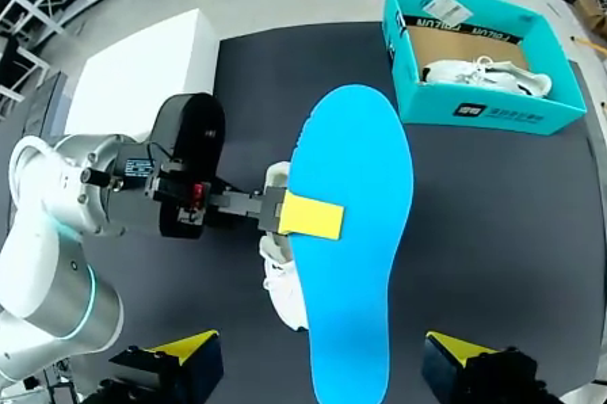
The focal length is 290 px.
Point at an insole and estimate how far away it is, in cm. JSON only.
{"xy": [351, 252], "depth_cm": 18.8}
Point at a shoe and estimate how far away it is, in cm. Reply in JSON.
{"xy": [279, 286], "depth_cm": 45.0}
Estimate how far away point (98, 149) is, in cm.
17.1
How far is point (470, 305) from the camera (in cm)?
50.4
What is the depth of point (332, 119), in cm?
19.8
